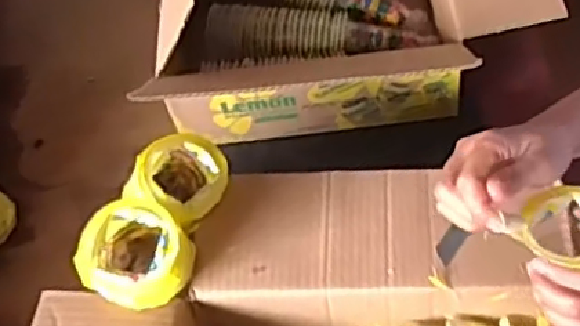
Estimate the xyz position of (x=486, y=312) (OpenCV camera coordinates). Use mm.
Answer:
(179, 135, 694)

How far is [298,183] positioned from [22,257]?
13.98 inches

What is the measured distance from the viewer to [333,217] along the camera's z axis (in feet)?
2.305

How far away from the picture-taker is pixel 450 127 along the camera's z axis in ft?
2.999

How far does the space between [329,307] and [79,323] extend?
0.680 feet

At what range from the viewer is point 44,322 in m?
0.671

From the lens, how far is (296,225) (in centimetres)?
70.3

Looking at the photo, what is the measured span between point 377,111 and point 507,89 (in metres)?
0.156

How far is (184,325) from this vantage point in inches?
26.99

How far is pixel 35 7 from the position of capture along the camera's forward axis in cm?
112.1

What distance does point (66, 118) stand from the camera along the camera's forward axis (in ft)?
3.257

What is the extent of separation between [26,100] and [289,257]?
49.3 centimetres

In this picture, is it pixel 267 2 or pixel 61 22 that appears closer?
pixel 267 2

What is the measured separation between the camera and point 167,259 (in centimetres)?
61.6

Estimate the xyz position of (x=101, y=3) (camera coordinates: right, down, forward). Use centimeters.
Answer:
(-26.2, -22.6, 110.2)

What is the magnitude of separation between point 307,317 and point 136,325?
0.144 metres

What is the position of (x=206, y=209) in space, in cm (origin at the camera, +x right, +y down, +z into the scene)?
(-7.3, 4.0, 70.9)

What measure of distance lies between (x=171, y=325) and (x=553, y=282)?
337 millimetres

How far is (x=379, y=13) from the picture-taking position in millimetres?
949
